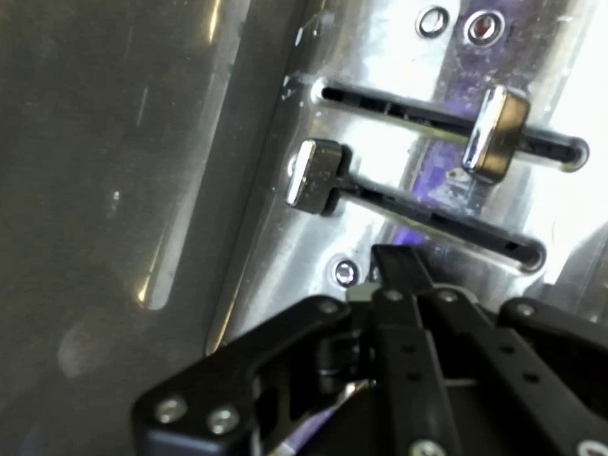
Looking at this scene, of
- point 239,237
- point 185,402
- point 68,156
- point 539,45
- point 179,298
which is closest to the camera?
point 185,402

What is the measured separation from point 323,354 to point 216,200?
0.142 m

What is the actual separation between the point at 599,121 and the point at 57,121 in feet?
0.638

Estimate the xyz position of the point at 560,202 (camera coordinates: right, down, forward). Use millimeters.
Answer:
(78, -8, 142)

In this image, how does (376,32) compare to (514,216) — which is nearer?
(514,216)

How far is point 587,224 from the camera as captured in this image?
139 mm

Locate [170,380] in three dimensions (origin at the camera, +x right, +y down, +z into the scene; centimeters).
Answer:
(-2.7, 3.0, 9.4)

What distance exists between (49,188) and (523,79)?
0.185 metres

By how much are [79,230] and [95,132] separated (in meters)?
0.045

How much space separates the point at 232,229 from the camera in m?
0.240

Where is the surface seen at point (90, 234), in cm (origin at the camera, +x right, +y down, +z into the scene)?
(-9.7, 0.3, 21.6)

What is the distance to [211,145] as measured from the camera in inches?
9.29

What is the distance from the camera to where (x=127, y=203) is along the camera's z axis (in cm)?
22.2

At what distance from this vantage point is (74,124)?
196mm

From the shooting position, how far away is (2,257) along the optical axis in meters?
0.196

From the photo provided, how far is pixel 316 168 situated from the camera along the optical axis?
0.177 m

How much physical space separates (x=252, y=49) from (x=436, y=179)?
0.115 metres

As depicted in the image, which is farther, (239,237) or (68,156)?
(239,237)

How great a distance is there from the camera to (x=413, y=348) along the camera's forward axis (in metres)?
0.097

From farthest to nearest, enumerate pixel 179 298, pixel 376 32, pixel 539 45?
pixel 179 298 > pixel 376 32 > pixel 539 45

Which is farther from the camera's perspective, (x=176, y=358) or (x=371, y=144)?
(x=176, y=358)

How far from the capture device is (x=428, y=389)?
0.084 metres

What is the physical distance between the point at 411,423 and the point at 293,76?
0.531ft
